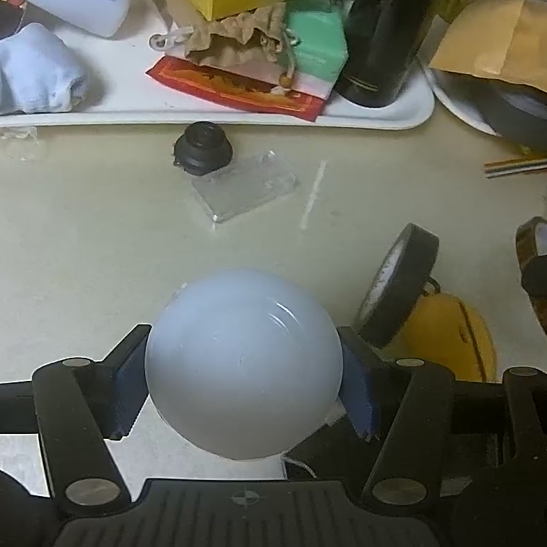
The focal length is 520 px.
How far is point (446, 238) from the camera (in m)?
0.363
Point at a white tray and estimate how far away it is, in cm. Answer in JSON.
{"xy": [178, 114], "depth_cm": 36.9}
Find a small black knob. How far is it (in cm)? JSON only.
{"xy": [201, 148], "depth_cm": 35.1}
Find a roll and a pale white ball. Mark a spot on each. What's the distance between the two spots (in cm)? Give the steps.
Roll: pixel (396, 284), depth ≈ 25.5 cm
Pale white ball: pixel (241, 348), depth ≈ 12.4 cm
Difference in the image plane ≈ 7.8 cm
Depth difference = 25.5 − 12.4 = 13.1 cm
Distance = √(difference in the image plane² + depth difference²) = √(7.8² + 13.1²) = 15.2 cm
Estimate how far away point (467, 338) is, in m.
0.267
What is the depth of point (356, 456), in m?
0.224
